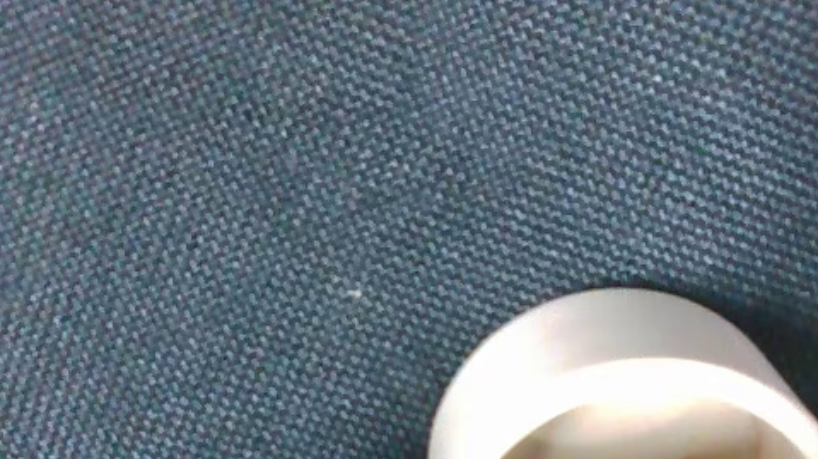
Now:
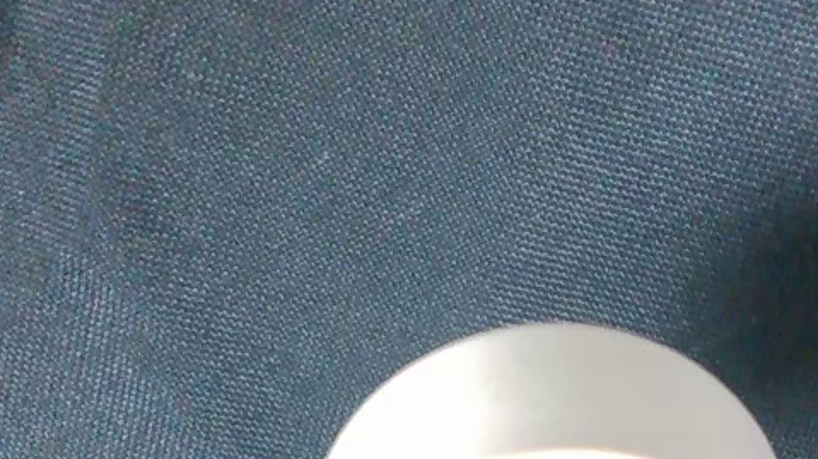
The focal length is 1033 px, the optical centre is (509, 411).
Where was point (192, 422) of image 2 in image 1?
out of view
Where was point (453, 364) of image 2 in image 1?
moved
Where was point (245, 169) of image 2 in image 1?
out of view
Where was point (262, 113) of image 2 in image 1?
out of view
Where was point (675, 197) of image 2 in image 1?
out of view
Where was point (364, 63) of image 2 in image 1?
out of view
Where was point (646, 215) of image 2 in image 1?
out of view
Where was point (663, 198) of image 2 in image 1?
out of view
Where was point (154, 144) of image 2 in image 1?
out of view
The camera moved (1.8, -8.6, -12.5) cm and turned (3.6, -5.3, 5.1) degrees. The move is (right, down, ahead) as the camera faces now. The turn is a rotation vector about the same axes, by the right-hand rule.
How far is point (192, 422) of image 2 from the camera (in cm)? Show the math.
In image 1: out of view, so can't triangulate
Depth ≈ 25.4 cm
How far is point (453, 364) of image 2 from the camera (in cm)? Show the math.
In image 1: it moved, so can't triangulate
Depth ≈ 10.3 cm
